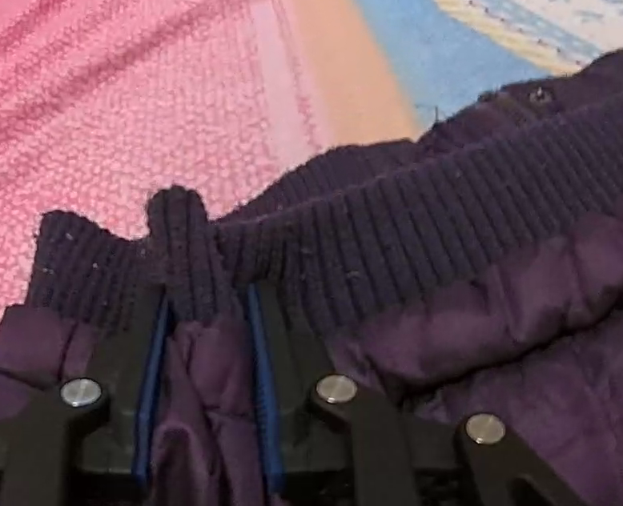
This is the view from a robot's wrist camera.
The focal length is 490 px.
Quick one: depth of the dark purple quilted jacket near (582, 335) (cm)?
Looks like 13 centimeters.

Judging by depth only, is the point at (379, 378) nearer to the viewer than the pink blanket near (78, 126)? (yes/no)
yes

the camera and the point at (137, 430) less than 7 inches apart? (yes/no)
yes

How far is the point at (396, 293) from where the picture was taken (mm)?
The point at (396, 293) sits about 123 millimeters away.

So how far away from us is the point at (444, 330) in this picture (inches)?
The depth is 5 inches.

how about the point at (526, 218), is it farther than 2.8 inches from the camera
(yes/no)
yes

